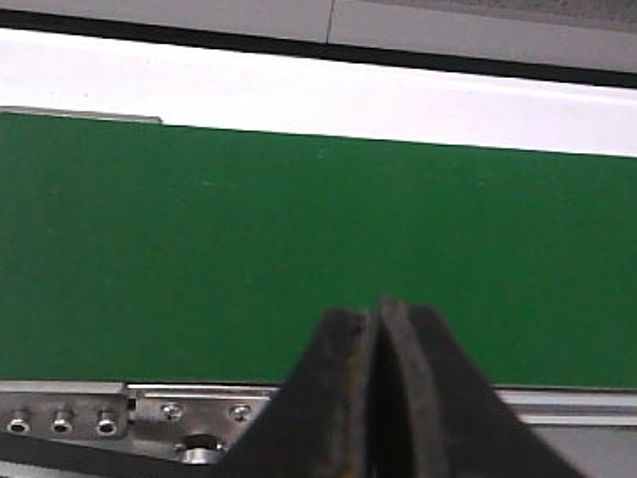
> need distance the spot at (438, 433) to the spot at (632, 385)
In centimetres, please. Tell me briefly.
The Euclidean distance from the spot at (438, 433) to the spot at (632, 385) measures 28.6 centimetres.
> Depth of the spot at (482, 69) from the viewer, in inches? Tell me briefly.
The spot at (482, 69) appears at a camera distance of 24.7 inches.
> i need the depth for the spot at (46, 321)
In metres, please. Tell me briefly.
From where the picture was taken, the spot at (46, 321) is about 0.330 metres away.
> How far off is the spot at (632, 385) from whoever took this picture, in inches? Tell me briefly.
The spot at (632, 385) appears at a camera distance of 13.5 inches.
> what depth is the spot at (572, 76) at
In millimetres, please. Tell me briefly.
The spot at (572, 76) has a depth from the camera of 632 millimetres.
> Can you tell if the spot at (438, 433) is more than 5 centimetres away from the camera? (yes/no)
Yes
